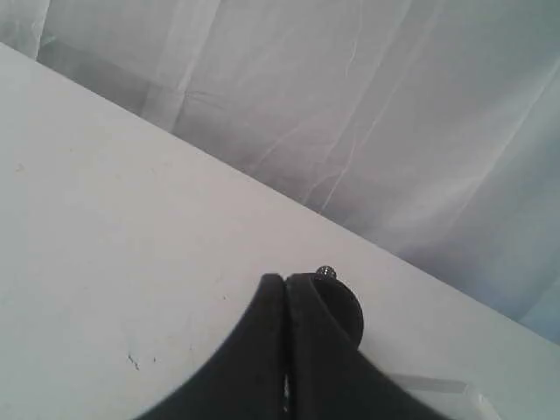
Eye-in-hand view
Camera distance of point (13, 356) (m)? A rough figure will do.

That's 0.27m.

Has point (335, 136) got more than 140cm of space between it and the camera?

No

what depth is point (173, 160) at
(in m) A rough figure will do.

Roughly 0.63m from the viewpoint.

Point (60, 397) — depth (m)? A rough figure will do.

Looks like 0.27m.

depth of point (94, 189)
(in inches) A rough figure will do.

It's roughly 19in from the lens.

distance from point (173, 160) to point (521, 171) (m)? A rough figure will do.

Looks like 0.55m.

